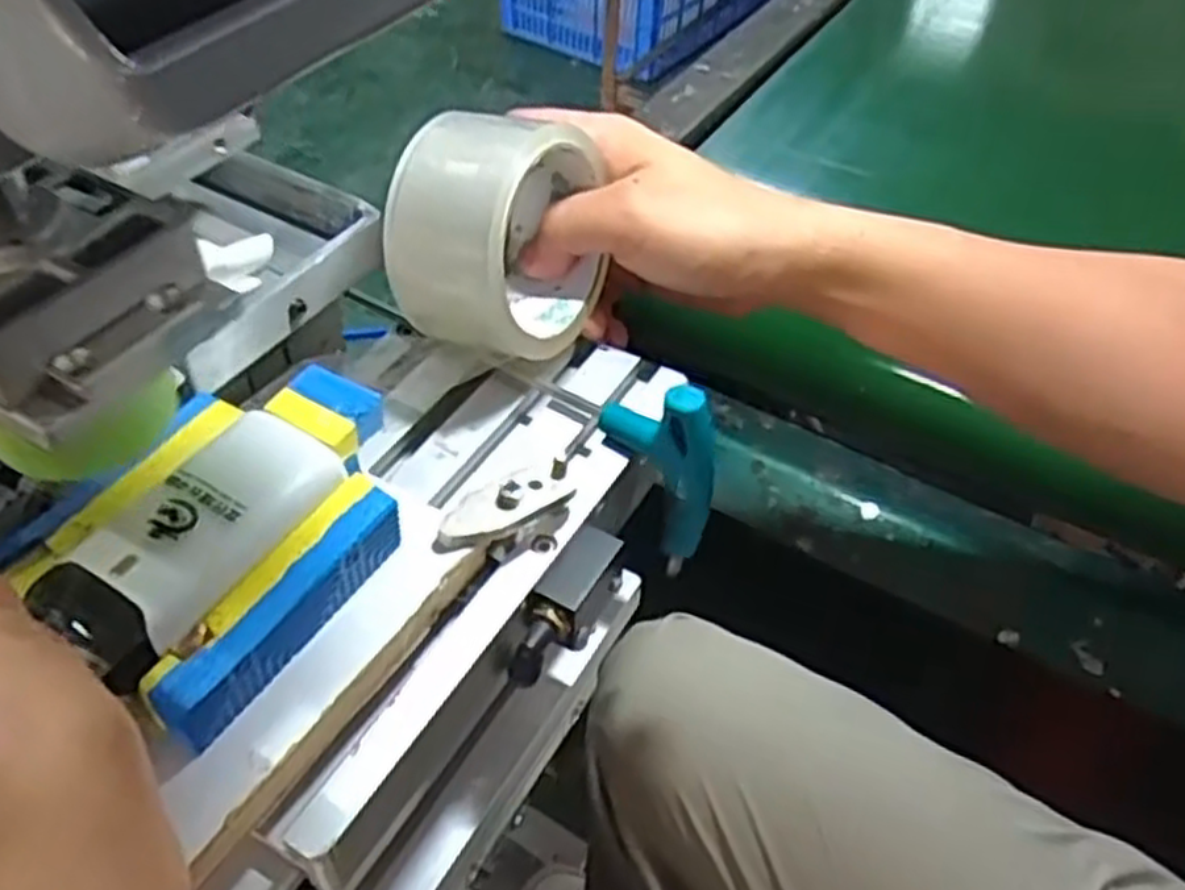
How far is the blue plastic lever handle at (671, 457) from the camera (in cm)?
39.1
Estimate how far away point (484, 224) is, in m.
0.36
